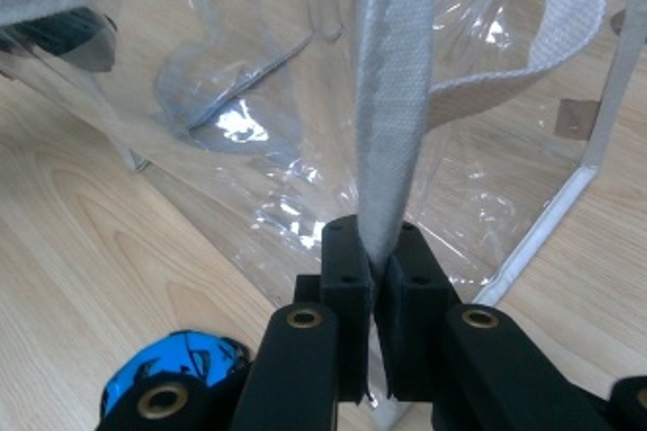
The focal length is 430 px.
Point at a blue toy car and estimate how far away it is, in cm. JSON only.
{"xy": [199, 355], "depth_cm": 20.9}
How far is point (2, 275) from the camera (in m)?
0.272
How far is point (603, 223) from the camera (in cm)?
24.8
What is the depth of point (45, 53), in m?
0.211
